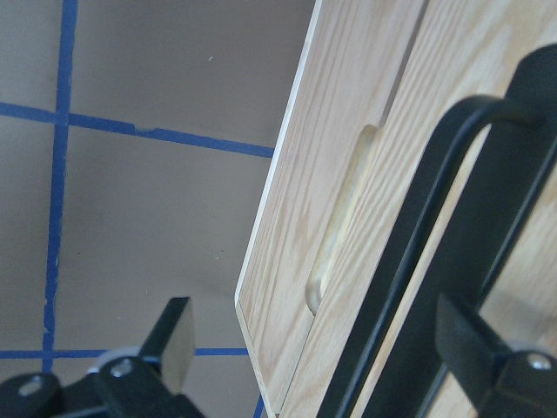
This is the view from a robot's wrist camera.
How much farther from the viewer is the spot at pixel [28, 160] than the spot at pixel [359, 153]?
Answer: Around 3.0 in.
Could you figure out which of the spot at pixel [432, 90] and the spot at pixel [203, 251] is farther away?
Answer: The spot at pixel [203, 251].
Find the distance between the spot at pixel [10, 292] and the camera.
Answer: Around 14.3 in.
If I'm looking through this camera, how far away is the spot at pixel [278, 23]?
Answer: Around 13.3 in.
